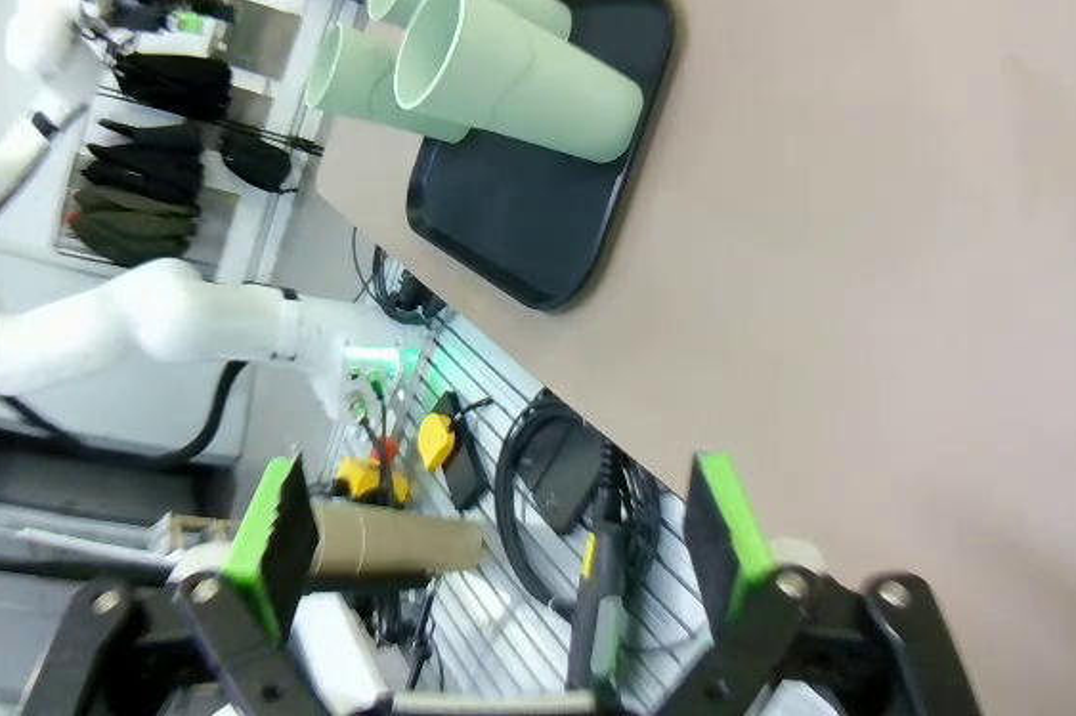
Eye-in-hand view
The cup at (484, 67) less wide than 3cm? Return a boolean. False
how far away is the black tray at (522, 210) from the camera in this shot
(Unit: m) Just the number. 0.573
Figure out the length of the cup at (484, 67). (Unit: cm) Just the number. 16.9
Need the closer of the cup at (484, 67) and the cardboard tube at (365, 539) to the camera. cup
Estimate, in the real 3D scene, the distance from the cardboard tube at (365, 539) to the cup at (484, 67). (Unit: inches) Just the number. 20.2
